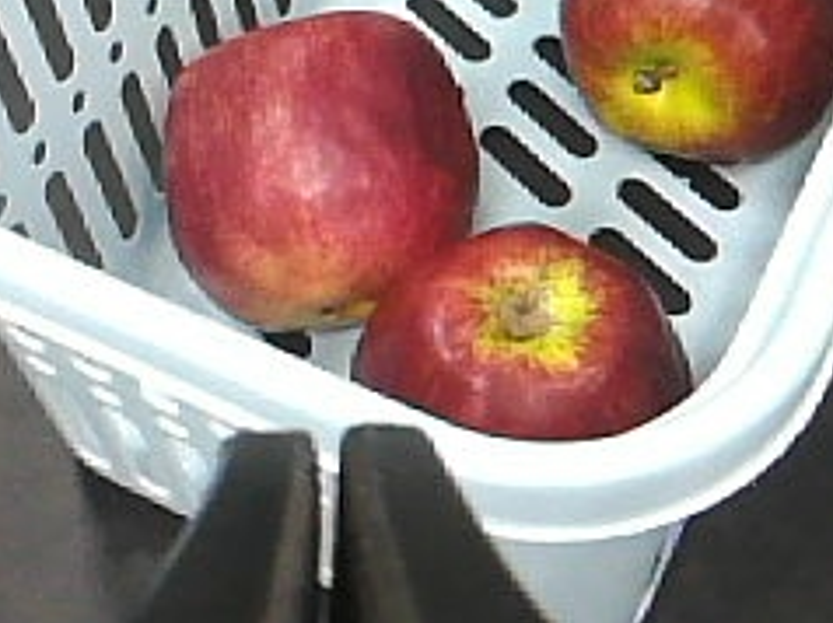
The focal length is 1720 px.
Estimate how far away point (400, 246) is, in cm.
38.9
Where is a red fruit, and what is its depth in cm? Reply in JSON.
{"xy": [316, 127], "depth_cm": 39.3}
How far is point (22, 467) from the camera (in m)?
0.430
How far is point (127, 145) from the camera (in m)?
0.421
